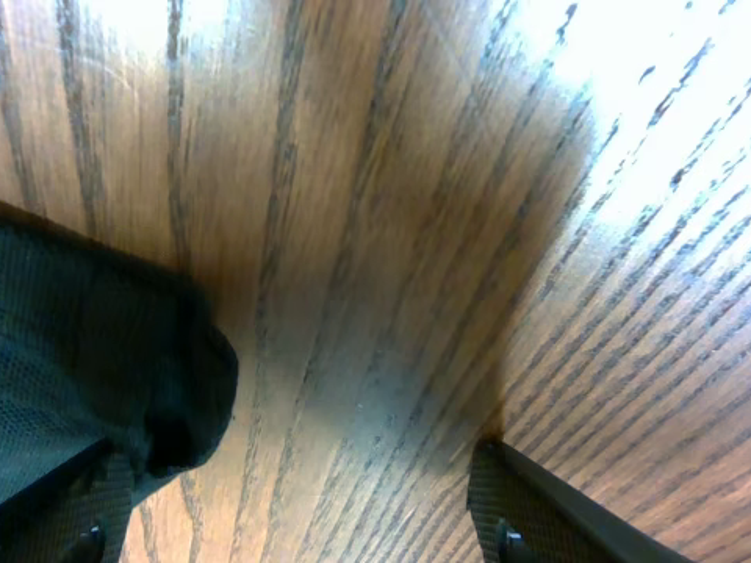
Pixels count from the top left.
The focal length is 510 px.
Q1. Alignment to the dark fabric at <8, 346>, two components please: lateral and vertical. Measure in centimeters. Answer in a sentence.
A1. Move 4cm left and 3cm up to align with the dark fabric at <8, 346>.

